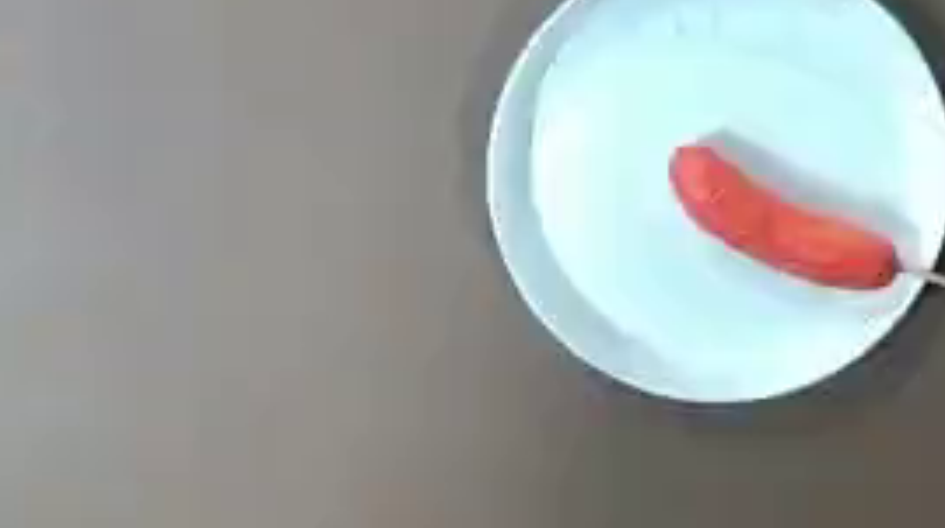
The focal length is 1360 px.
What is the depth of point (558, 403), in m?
0.566
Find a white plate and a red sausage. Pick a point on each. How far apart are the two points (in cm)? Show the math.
White plate: pixel (750, 47), depth ≈ 54.3 cm
Red sausage: pixel (831, 250), depth ≈ 52.4 cm
Difference in the image plane ≈ 8.4 cm
Depth difference = 54.3 - 52.4 = 1.9 cm
Straight-line distance = √(difference in the image plane² + depth difference²) = √(8.4² + 1.9²) = 8.6 cm
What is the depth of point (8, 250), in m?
0.568
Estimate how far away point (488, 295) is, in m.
0.562
